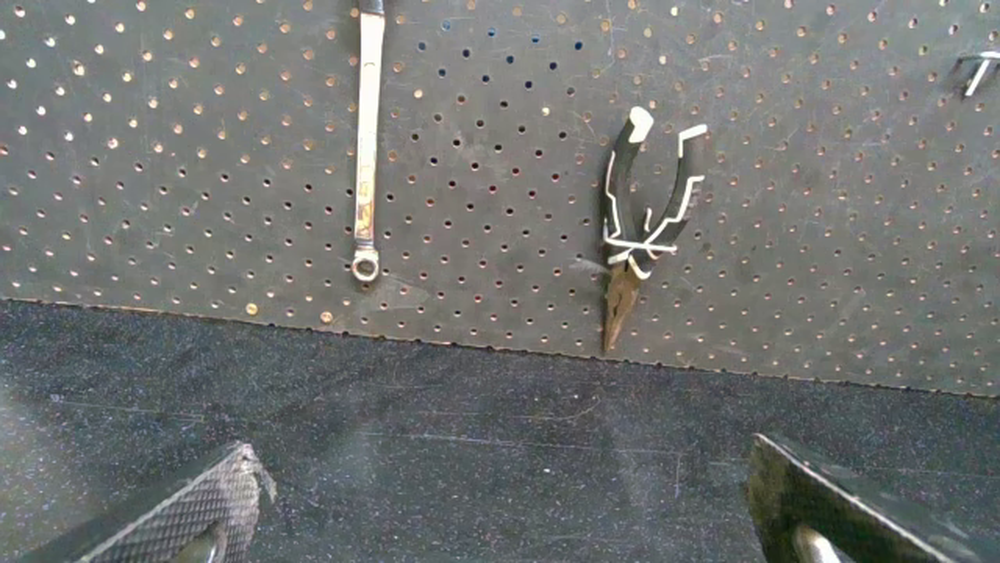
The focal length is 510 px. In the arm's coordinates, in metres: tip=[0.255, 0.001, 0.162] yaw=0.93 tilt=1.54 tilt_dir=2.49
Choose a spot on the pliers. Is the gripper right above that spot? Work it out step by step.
Pliers: pixel (627, 249)
Going straight down, the gripper lands: below the image
Offset right in the image ~ 0.085 m
Offset up in the image ~ 0.238 m
Image right, in the arm's axes = (cos(yaw), sin(yaw)) = (cos(0.93), sin(0.93)) = (0.598, 0.802)
Image up, in the arm's axes = (-sin(yaw), cos(yaw)) = (-0.802, 0.598)
Move = offset right * image right + offset up * image up = 0.085 * (0.598, 0.802) + 0.238 * (-0.802, 0.598) = (-0.140, 0.210) m
Goal = tip + move = (0.255, 0.001) + (-0.140, 0.210) = (0.115, 0.211) m
Length of the move = sqrt((-0.140)**2 + 0.210**2) = 0.252 m
Lined up (within 0.02 m)? 0.252 >= 0.02, so no
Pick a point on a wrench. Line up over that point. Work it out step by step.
Wrench: pixel (371, 127)
Going straight down, the gripper lands: below the image
Offset right in the image ~ -0.089 m
Offset up in the image ~ 0.246 m
Image right, in the arm's axes = (cos(yaw), sin(yaw)) = (cos(0.93), sin(0.93)) = (0.598, 0.802)
Image up, in the arm's axes = (-sin(yaw), cos(yaw)) = (-0.802, 0.598)
Move = offset right * image right + offset up * image up = -0.089 * (0.598, 0.802) + 0.246 * (-0.802, 0.598) = (-0.251, 0.076) m
Goal = tip + move = (0.255, 0.001) + (-0.251, 0.076) = (0.004, 0.077) m
Length of the move = sqrt((-0.251)**2 + 0.076**2) = 0.262 m
Lined up already (within 0.02 m)? 0.262 >= 0.02, so no
